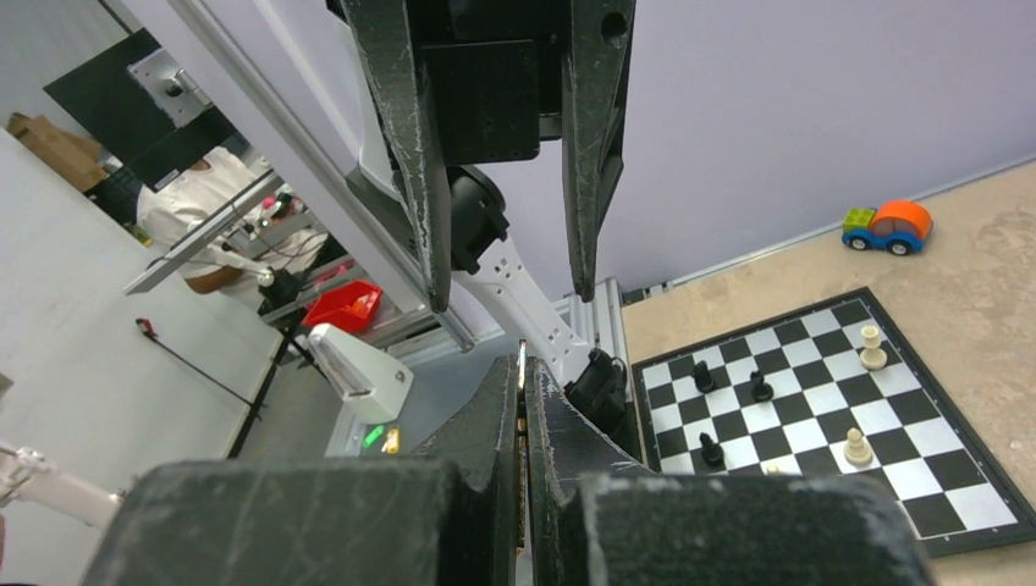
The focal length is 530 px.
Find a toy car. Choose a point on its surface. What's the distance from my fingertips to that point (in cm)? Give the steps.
Where the fingertips would meet: at (520, 394), depth: about 14.8 cm
Toy car: at (890, 228), depth: about 68.7 cm
Ahead = object depth - fingertip depth = 68.7 - 14.8 = 53.9 cm
Right of the fingertips: about 47.6 cm
Down from the fingertips: about -12.0 cm
Total distance = sqrt(ahead^2 + right^2 + down^2) = sqrt(53.9^2 + 47.6^2 + (-12.0)^2) = 72.9 cm
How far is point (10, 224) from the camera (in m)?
2.13
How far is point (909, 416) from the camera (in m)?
0.53
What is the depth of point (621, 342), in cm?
82.3
